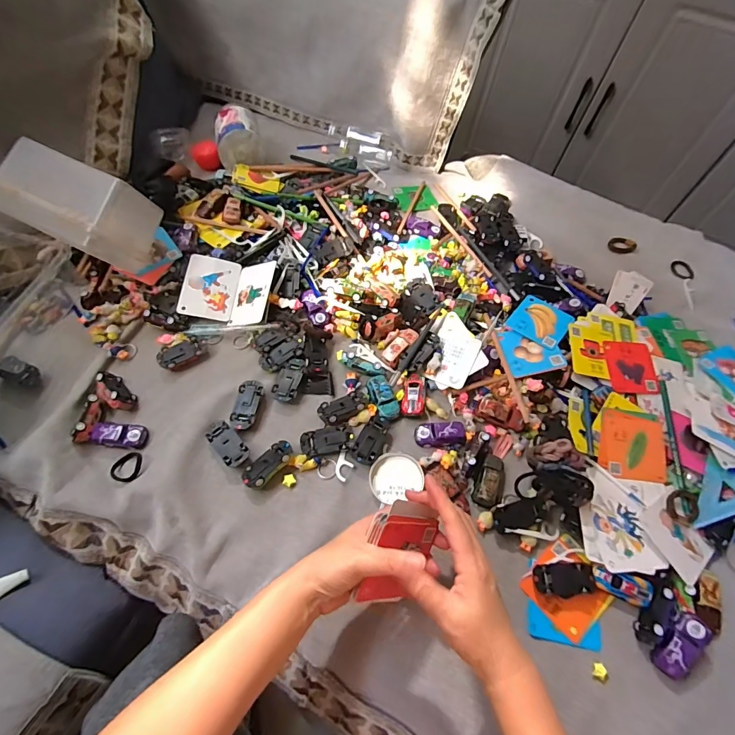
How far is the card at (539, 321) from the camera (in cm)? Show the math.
Edges: (514, 309), (566, 335)
Actual size: about 8.3 cm
Apparent size = sqrt((566 - 514)^2 + (335 - 309)^2) = 58 px
Focal length: about 410 px
Distance from the camera = focal length * actual size / apparent size = 410 * 8.3 / 58 = 58.7 cm
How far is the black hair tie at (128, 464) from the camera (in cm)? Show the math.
Edges: (110, 468), (141, 468)
Actual size: about 3.8 cm
Apparent size = 141 - 110 = 31 px
Distance from the camera = focal length * actual size / apparent size = 410 * 3.8 / 31 = 50.3 cm
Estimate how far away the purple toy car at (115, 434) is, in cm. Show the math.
Edges: (90, 433), (149, 438)
Actual size: about 7.3 cm
Apparent size = sqrt((149 - 90)^2 + (438 - 433)^2) = 59 px
Distance from the camera = focal length * actual size / apparent size = 410 * 7.3 / 59 = 50.7 cm
